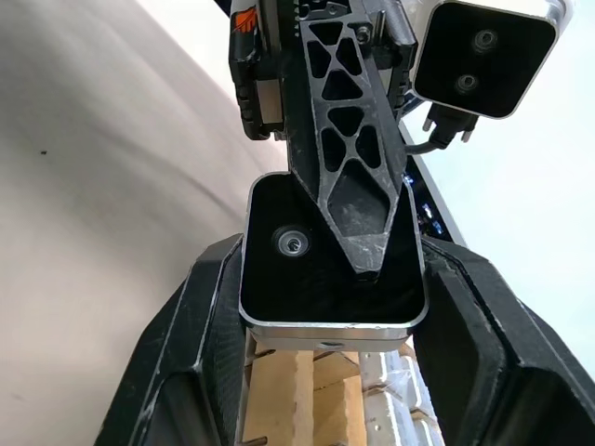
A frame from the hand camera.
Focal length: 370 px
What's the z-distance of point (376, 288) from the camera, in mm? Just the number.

78

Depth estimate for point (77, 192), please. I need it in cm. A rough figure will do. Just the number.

17

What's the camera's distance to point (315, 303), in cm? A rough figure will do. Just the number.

8

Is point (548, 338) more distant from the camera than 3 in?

no

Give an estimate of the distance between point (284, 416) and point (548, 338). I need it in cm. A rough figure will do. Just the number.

13

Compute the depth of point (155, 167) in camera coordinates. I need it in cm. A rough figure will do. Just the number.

22

